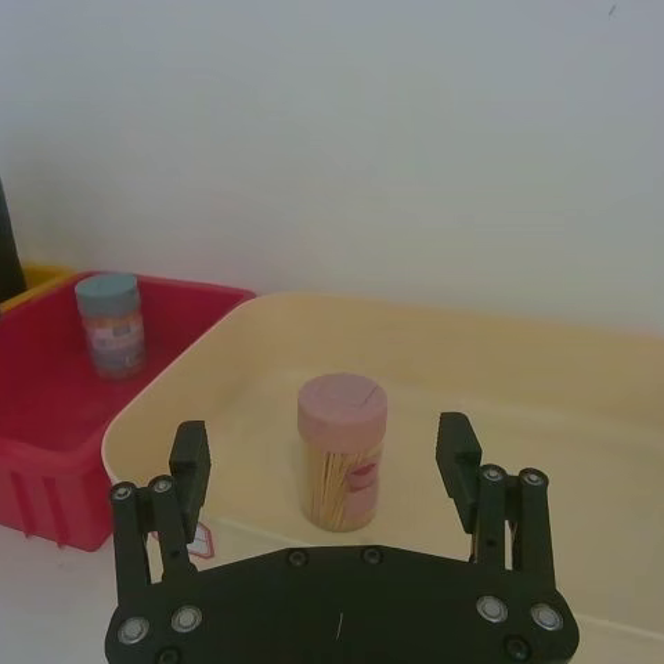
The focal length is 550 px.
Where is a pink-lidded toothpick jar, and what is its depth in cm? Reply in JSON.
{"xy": [339, 450], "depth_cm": 28.9}
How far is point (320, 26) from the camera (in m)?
0.375
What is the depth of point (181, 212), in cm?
46.9
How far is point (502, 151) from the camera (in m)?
0.374
